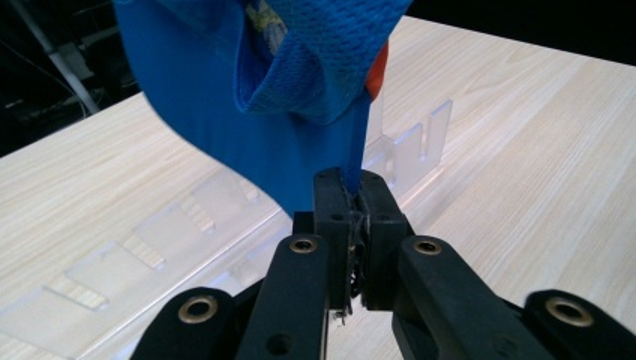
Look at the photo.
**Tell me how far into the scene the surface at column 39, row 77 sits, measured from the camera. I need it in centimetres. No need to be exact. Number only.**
131

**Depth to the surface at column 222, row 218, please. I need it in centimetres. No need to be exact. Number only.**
23

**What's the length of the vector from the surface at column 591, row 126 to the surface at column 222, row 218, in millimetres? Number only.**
330

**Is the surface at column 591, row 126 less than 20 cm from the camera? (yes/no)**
no

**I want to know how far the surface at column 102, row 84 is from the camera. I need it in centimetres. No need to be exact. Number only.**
101

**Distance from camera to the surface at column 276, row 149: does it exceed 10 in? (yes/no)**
no

